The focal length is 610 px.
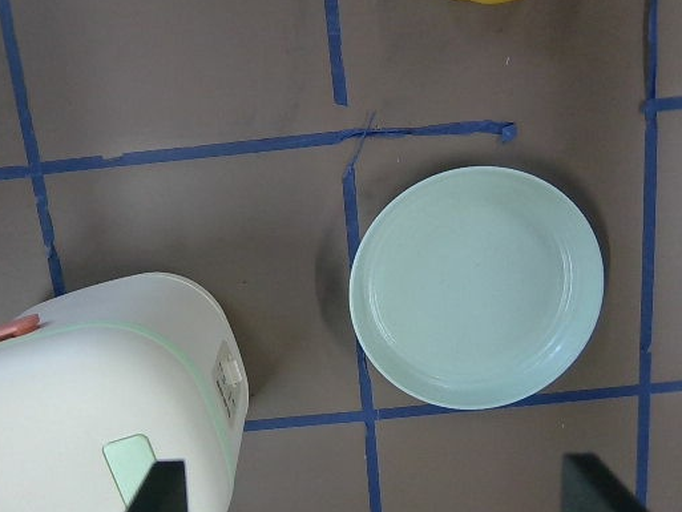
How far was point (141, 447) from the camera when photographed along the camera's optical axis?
1.100 ft

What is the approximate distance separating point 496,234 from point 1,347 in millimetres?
353

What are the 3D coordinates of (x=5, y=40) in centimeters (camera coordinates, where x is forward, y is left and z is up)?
(45.3, 25.2, 16.2)

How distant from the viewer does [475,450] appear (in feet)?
1.79

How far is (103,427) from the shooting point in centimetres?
33.2

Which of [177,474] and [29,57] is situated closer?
[177,474]

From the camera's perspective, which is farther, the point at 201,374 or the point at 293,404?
the point at 293,404

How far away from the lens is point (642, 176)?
0.49 meters

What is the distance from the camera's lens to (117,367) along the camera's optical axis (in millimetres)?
332

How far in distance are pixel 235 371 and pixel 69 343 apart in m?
0.13

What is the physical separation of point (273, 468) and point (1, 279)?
0.919 ft

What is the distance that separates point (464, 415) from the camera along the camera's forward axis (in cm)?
53.6

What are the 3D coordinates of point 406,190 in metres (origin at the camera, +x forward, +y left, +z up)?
(0.469, -0.050, 0.050)

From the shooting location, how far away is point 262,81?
465mm

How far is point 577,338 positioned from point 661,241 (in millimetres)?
104

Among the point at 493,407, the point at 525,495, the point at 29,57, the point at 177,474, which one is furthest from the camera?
the point at 525,495

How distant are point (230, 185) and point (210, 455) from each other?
0.704 ft

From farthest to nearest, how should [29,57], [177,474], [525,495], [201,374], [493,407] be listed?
[525,495]
[493,407]
[29,57]
[201,374]
[177,474]

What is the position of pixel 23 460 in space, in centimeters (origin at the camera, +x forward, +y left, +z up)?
(33.4, 17.4, -11.2)

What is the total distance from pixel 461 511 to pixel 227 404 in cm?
27.2

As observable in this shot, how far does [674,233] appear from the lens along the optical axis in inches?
19.68

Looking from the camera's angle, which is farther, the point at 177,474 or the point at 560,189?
the point at 560,189

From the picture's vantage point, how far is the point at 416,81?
18.38 inches
